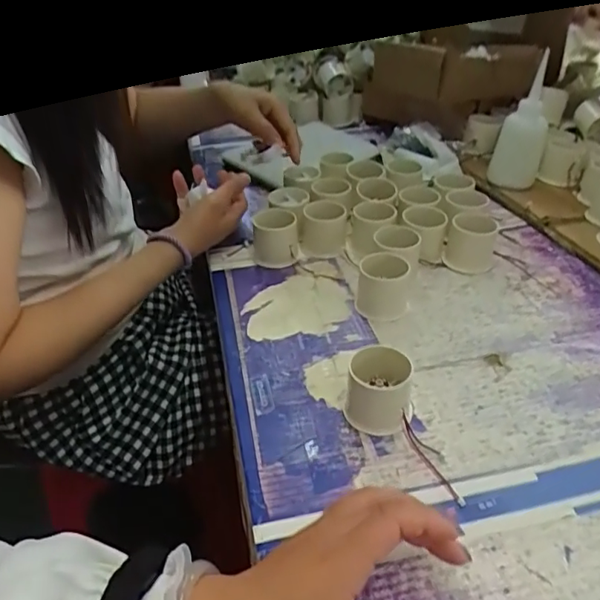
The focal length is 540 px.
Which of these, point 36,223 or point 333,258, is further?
point 333,258

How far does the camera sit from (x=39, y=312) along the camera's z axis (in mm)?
564

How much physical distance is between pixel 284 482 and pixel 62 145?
412 millimetres

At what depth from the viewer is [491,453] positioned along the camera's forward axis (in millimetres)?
419

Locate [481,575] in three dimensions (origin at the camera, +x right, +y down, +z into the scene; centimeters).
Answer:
(11.5, 17.5, 34.5)

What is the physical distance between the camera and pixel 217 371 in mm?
682

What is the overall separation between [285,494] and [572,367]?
27.9 cm

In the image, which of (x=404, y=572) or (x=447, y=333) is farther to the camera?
(x=447, y=333)

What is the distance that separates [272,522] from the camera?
1.236 ft

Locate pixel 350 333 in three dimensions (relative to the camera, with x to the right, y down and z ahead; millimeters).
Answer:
(50, 34, 546)

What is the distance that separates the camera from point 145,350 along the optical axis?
65.1 centimetres

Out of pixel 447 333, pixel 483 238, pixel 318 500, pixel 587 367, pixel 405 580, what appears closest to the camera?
pixel 405 580

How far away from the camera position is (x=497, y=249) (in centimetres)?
63.3

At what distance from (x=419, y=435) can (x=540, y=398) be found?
0.374 ft

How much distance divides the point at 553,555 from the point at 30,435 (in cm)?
54.5

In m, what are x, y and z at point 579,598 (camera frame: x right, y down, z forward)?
(0.171, 0.183, 0.333)

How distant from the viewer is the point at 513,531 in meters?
0.367

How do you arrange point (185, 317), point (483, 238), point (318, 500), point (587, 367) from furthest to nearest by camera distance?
point (185, 317) > point (483, 238) > point (587, 367) > point (318, 500)

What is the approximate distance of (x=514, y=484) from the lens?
39.7 cm

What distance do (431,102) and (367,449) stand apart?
561 mm

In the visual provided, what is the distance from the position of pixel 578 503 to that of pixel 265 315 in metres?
0.318

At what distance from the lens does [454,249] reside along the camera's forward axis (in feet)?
2.076

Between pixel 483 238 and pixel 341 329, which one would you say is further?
pixel 483 238
